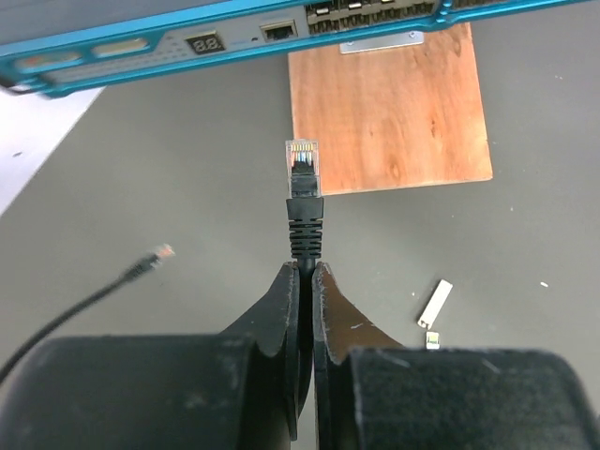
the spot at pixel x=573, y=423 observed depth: 3 centimetres
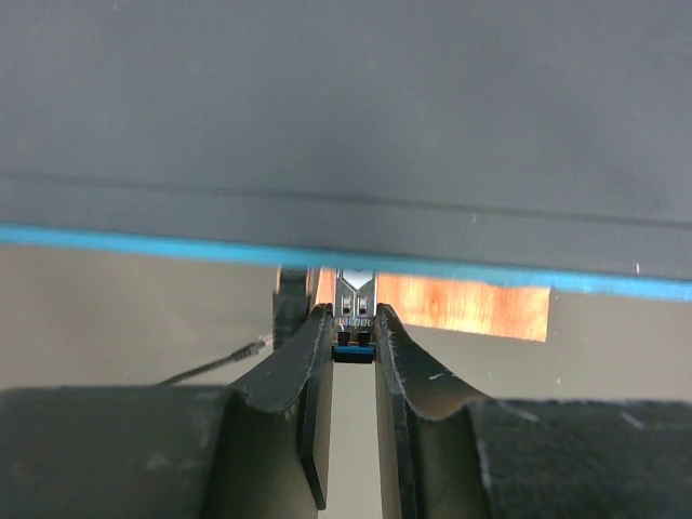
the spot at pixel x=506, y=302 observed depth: 40 centimetres
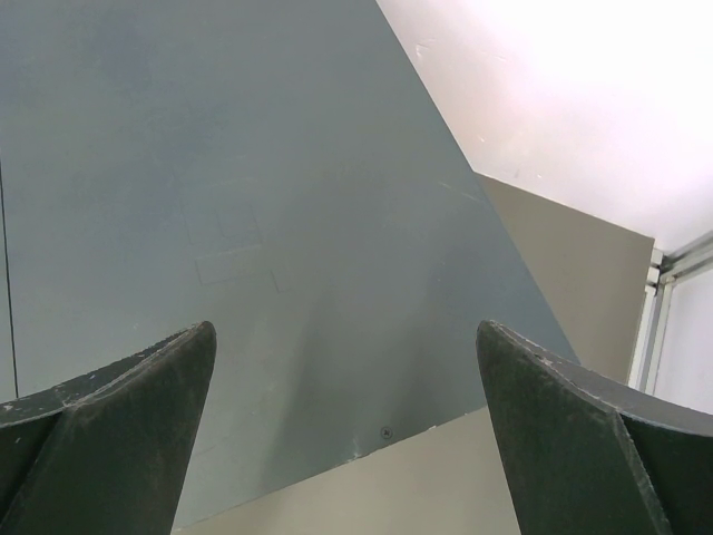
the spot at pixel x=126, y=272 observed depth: 24 centimetres
